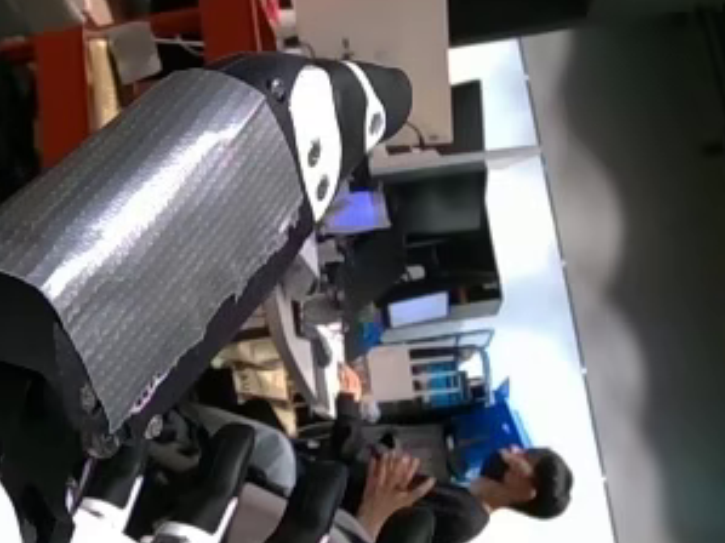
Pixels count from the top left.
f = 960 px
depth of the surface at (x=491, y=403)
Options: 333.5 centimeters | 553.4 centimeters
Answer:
553.4 centimeters
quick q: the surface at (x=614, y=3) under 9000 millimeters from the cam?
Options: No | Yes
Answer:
Yes
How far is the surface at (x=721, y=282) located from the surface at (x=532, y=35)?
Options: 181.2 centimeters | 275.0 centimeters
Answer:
181.2 centimeters
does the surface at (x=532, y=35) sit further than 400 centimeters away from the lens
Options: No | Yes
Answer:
Yes
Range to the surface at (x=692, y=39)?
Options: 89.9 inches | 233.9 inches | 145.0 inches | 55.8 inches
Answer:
233.9 inches
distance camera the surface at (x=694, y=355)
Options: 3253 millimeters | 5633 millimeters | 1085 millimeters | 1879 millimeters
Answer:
5633 millimeters
